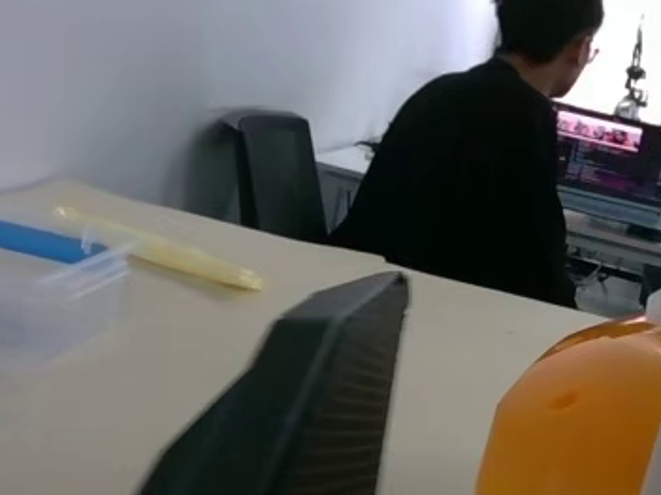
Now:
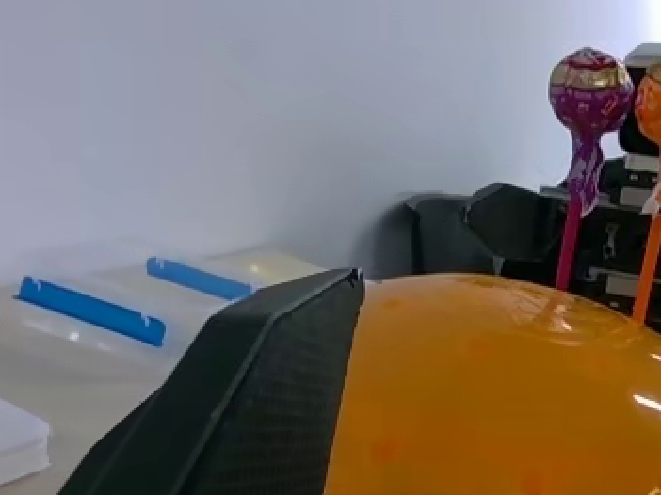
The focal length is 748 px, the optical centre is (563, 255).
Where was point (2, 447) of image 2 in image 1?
out of view
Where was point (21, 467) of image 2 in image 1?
out of view
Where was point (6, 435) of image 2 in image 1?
out of view
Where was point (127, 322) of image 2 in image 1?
out of view
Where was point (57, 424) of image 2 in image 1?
out of view
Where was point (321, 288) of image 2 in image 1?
on the gripper
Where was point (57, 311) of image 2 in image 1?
out of view
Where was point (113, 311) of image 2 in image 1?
out of view
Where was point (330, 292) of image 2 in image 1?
on the gripper
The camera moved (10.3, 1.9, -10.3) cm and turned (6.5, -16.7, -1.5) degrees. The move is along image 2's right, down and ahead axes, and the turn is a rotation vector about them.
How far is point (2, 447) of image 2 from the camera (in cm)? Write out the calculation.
In image 1: out of view, so can't triangulate
Depth ≈ 41.5 cm
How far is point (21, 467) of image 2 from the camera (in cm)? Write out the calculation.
In image 1: out of view, so can't triangulate
Depth ≈ 41.8 cm
